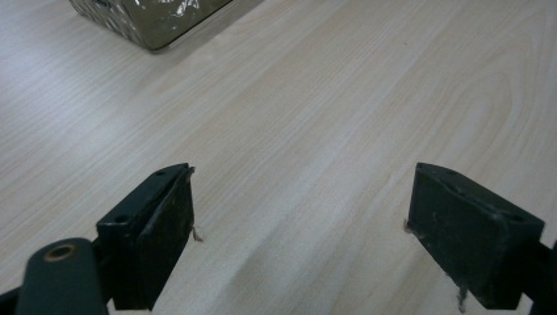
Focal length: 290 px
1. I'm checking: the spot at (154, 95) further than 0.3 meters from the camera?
no
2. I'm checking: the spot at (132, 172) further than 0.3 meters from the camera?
no
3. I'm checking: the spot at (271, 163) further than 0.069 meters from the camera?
yes
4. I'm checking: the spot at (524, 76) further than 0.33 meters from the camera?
no
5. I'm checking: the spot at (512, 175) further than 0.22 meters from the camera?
no
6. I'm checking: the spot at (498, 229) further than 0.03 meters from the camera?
yes
